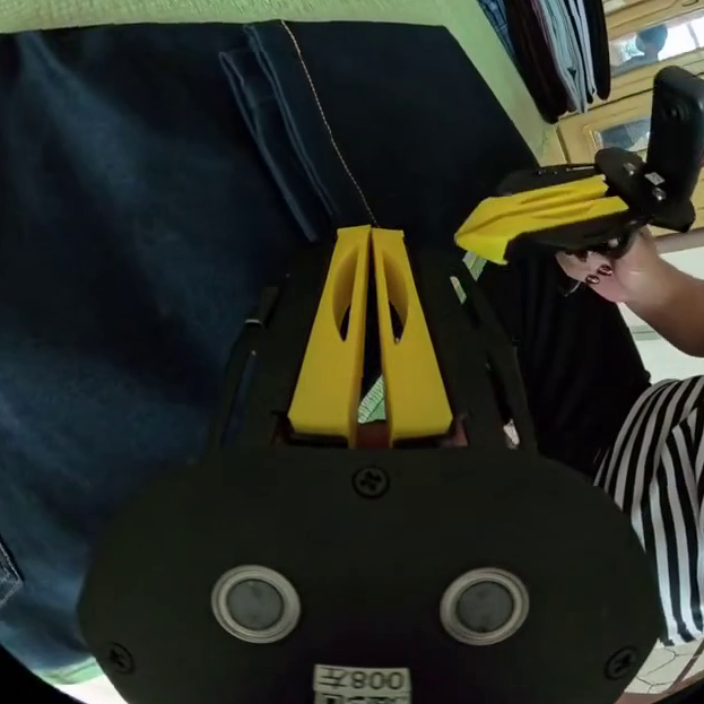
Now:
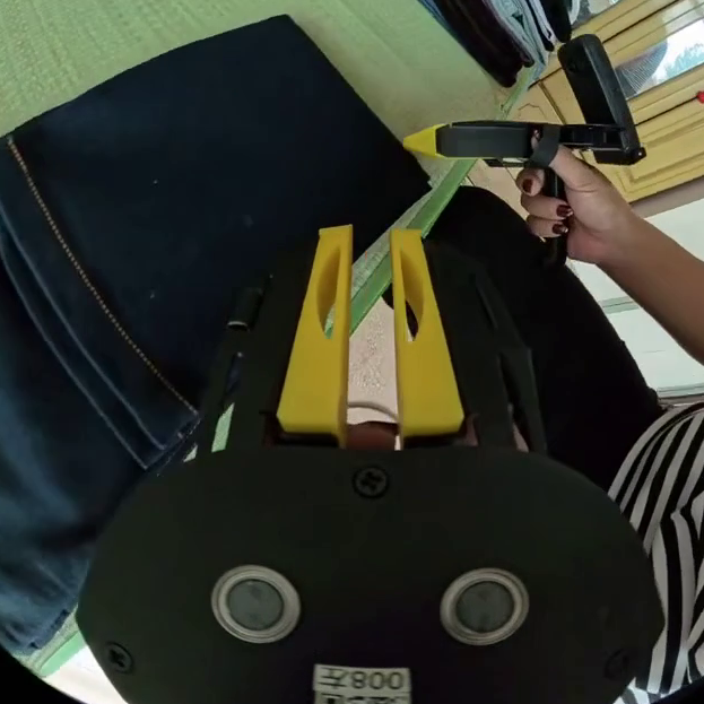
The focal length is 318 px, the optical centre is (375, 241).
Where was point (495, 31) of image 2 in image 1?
[553, 78]
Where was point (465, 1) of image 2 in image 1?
[536, 48]
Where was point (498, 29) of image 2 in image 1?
[556, 77]
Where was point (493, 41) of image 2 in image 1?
[549, 85]
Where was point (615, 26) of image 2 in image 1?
[631, 87]
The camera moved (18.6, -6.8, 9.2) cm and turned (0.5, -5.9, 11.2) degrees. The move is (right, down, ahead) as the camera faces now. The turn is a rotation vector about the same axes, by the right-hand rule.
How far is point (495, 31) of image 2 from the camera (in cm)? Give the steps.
Match in image 1: (553, 78)
Lens distortion: too large to triangulate
Depth ~ 55.6 cm
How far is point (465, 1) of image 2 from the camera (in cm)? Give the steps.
Match in image 1: (536, 48)
Lens distortion: too large to triangulate
Depth ~ 53.1 cm
